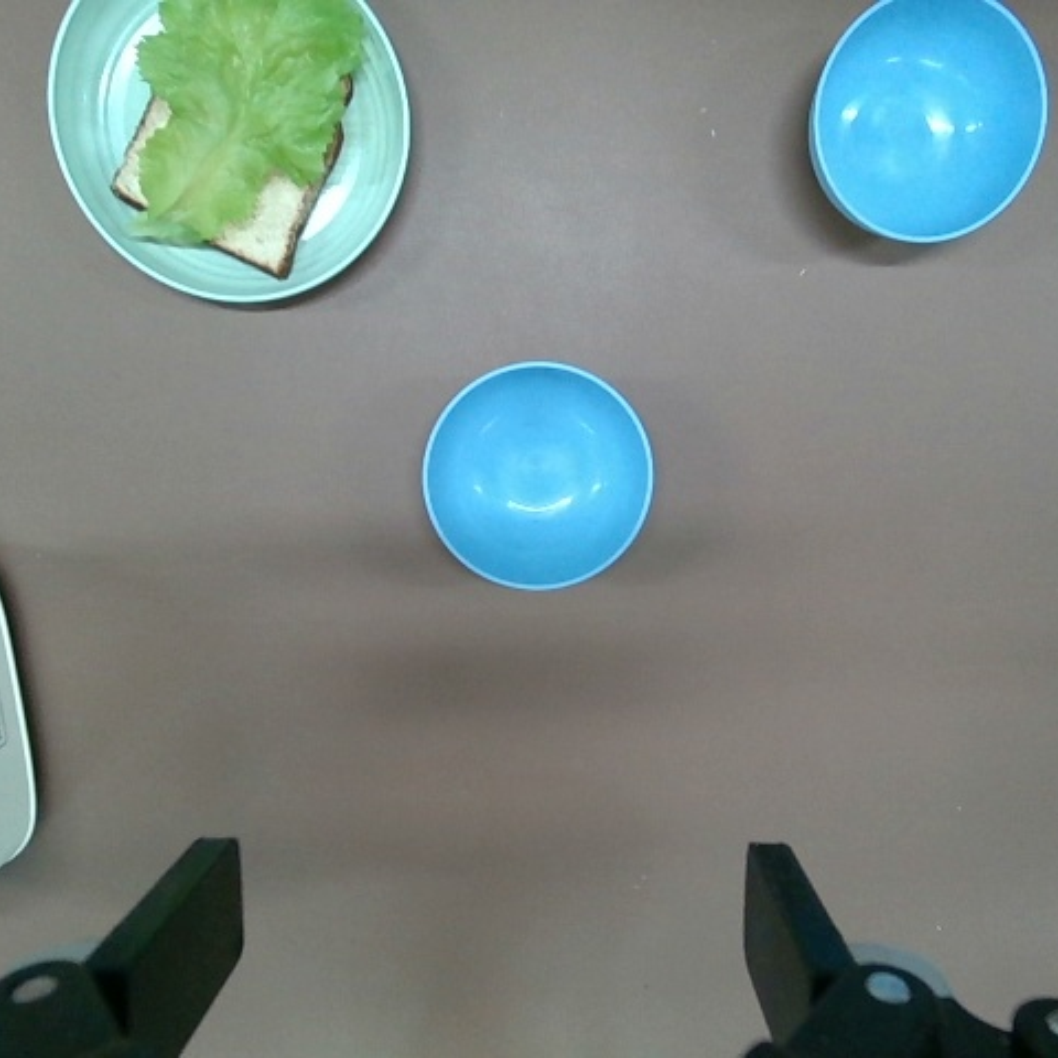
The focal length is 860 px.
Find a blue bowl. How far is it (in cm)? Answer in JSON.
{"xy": [536, 468], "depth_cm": 54.1}
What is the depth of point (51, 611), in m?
0.55
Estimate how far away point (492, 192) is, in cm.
51.8
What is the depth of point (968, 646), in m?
0.59
